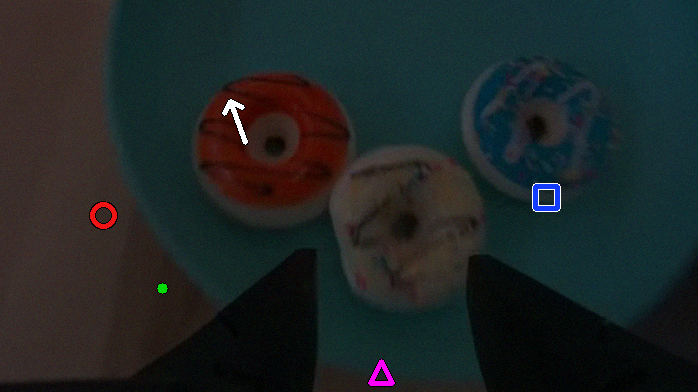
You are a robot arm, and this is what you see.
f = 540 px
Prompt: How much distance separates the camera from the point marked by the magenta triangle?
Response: ~14.9 cm

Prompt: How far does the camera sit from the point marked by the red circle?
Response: ~17.6 cm

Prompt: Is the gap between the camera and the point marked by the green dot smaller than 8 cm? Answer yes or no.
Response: no

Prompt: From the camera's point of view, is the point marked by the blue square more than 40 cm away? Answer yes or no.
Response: no

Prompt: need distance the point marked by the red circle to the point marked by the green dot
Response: ~3.2 cm

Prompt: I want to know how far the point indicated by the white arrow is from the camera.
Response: ~16.2 cm

